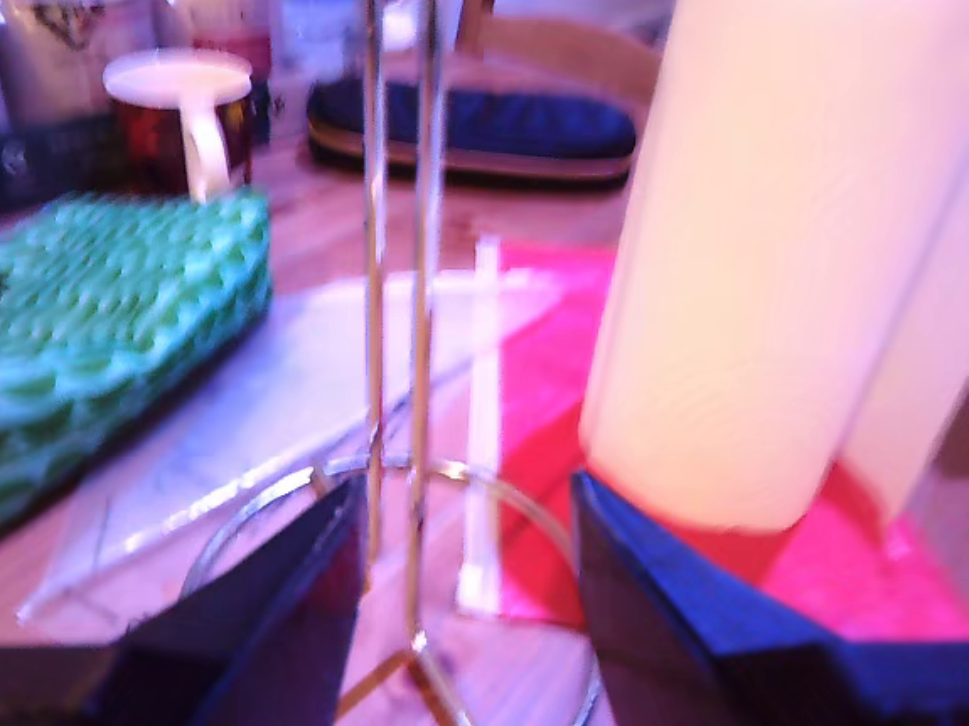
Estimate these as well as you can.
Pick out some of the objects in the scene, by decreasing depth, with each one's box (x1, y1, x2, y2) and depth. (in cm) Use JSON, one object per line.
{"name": "red and white mug", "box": [103, 49, 251, 202], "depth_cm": 42.4}
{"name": "clear plastic sleeve", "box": [20, 270, 559, 640], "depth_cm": 33.2}
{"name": "white cylinder", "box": [839, 185, 969, 520], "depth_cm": 27.3}

